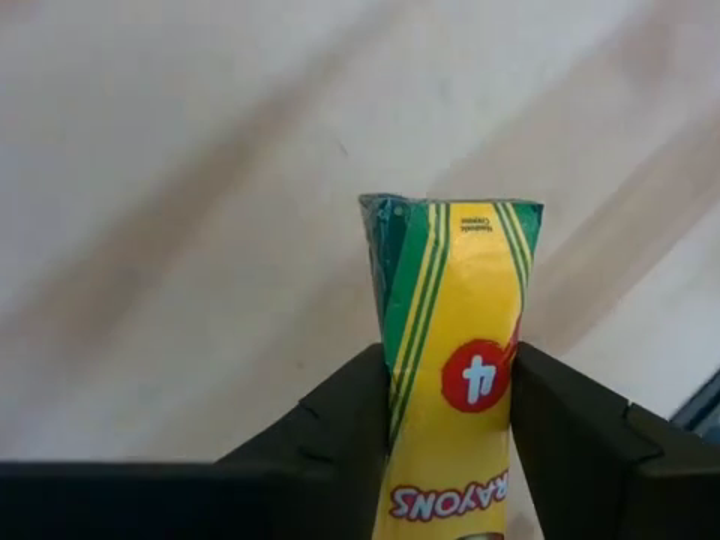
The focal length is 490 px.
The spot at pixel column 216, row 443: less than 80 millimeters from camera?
No
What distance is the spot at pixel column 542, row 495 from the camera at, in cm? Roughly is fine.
8
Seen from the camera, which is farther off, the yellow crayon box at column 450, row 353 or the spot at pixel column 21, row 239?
spot at pixel column 21, row 239
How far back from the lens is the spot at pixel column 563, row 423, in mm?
73
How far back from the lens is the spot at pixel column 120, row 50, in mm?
114
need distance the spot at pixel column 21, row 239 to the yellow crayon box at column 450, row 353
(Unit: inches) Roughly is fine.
4
